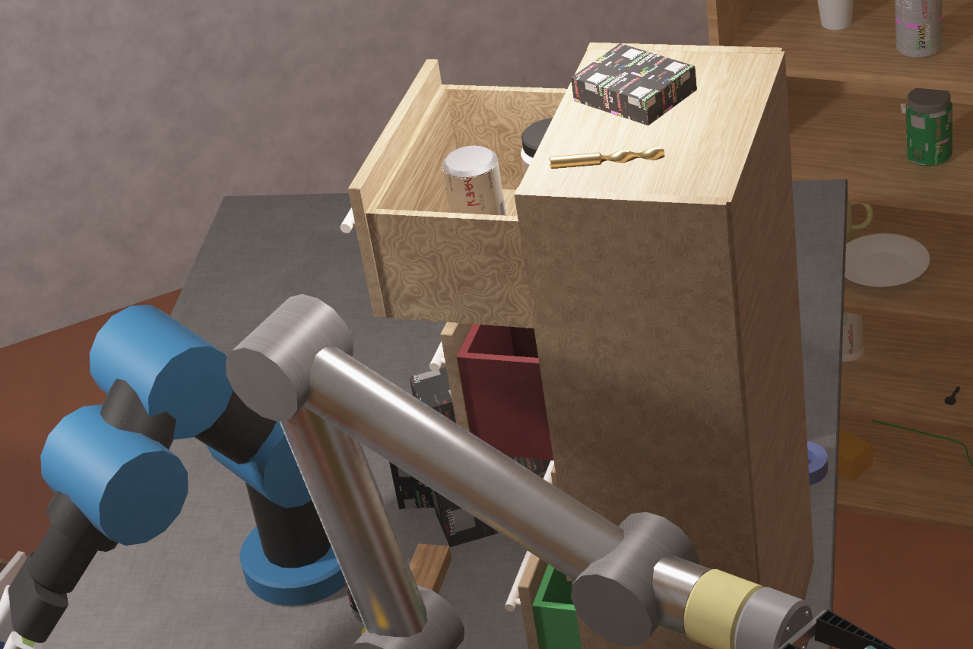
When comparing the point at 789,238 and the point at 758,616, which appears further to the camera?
the point at 789,238

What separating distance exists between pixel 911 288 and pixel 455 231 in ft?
5.881

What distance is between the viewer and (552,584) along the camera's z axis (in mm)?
2281

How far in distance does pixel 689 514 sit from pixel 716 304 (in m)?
0.262

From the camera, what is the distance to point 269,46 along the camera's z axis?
177.78 inches

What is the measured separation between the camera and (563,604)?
223.8cm

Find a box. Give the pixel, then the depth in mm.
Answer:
(634, 83), 1975 mm

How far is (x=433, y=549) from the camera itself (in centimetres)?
250.4

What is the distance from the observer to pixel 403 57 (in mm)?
4652

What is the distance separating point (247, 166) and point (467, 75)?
53.0cm

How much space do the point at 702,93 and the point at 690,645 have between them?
0.576 metres

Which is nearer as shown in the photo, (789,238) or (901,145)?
(789,238)

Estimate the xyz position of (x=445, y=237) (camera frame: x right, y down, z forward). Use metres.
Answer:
(-0.038, -0.081, 1.977)

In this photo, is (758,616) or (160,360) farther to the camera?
(160,360)

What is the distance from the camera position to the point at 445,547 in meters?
2.503

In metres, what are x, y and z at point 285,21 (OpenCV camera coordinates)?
(-0.425, -0.640, 4.500)

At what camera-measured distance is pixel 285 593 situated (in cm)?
247.2

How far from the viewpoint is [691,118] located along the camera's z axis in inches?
77.34
